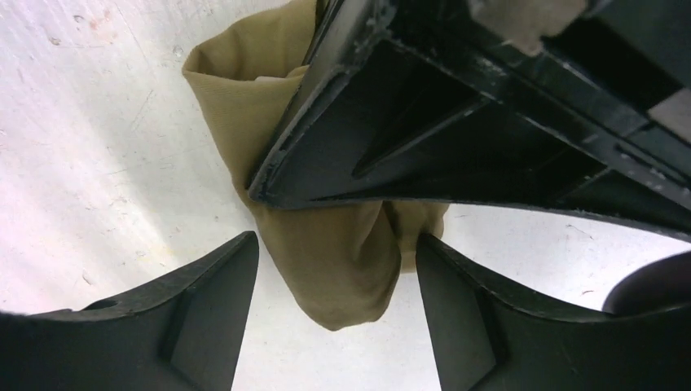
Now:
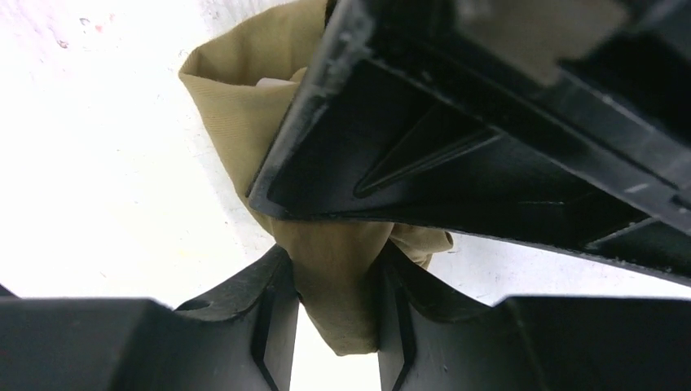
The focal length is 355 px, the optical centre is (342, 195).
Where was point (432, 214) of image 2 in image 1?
[422, 187]
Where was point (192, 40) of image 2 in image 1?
[187, 36]
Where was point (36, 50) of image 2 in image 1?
[26, 48]
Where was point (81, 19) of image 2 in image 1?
[75, 17]
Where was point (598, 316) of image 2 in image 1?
on the gripper
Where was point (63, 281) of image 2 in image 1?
[43, 290]
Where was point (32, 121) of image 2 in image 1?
[17, 120]
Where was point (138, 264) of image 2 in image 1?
[125, 266]
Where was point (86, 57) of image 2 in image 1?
[79, 54]
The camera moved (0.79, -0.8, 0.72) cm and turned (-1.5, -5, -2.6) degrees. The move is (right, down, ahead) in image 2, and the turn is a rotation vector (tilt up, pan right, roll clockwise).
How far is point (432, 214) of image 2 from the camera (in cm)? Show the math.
Match in image 1: (422, 187)
Lens distortion: small
Corrected for the turn = (422, 187) rotated by (1.5, 5, 2.6) degrees = (456, 182)
Parallax in y = 182 − 214 = -32 px
Pixels from centre = 182 − 195 = -13 px
Depth = (focal length × move down − pixels from centre × move ahead) / parallax = (355 × (-0.8) − (-13) × 0.72) / (-32) = (-284 − (-9.36)) / (-32) = -274.64 / (-32) = 8.6 cm
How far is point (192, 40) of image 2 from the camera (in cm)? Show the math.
Match in image 1: (187, 36)
Lens distortion: small
Corrected for the turn = (187, 36) rotated by (1.5, 5, 2.6) degrees = (228, 24)
Parallax in x = 228 − 192 = 36 px
Pixels from centre = 228 − 342 = -114 px
Depth = (focal length × move right − pixels from centre × move ahead) / parallax = (355 × 0.79 − (-114) × 0.72) / 36 = (280.45 − (-82.08)) / 36 = 362.53 / 36 = 10.1 cm
